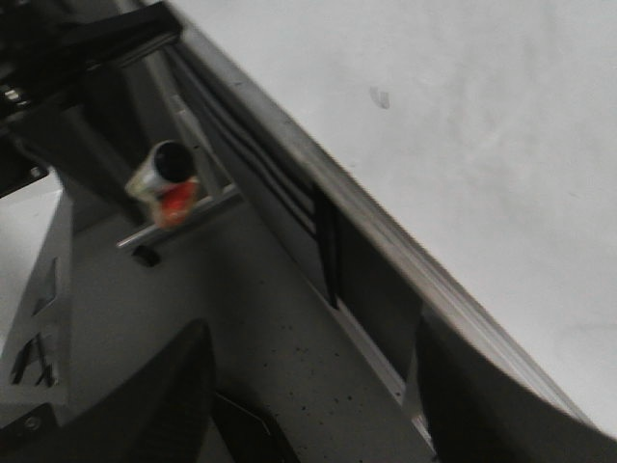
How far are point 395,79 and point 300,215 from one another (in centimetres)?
29.5

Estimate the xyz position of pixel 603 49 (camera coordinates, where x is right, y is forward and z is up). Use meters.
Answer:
(0.122, 0.200, 0.072)

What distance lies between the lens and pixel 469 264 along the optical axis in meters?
0.241

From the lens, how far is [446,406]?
90mm

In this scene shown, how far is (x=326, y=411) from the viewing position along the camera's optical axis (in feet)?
3.559

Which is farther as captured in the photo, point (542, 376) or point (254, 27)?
point (254, 27)

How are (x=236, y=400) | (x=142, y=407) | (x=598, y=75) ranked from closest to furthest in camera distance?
(x=142, y=407) → (x=598, y=75) → (x=236, y=400)

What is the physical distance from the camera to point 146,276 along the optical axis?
1353 millimetres

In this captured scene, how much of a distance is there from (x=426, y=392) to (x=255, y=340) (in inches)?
45.33

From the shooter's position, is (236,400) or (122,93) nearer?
(122,93)

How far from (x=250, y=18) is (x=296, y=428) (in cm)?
94.2

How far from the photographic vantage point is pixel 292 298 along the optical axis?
4.140 feet

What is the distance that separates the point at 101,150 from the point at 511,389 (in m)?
0.218

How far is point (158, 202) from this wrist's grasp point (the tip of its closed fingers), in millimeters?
115

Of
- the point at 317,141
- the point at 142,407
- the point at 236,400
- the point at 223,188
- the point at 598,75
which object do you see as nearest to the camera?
the point at 142,407

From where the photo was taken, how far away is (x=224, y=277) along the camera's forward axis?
1.324m

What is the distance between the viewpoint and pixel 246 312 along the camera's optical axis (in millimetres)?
1257

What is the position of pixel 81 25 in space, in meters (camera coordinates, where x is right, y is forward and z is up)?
(-0.111, 0.230, 0.094)

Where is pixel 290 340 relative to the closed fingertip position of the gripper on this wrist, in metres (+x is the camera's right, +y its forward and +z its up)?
(-0.056, 1.082, -0.269)

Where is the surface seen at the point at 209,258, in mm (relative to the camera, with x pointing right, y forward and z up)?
(-296, 1362, -106)

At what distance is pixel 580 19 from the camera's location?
20.6cm

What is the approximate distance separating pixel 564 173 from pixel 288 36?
0.207 metres

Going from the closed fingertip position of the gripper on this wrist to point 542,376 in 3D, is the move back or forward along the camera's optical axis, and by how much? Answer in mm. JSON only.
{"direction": "forward", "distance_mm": 98}

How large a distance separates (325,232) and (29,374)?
1.122ft

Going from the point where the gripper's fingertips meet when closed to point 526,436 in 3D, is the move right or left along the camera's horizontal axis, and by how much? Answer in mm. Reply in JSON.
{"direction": "right", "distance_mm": 28}

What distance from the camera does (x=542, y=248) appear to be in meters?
0.217

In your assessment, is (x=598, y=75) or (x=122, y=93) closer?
(x=598, y=75)
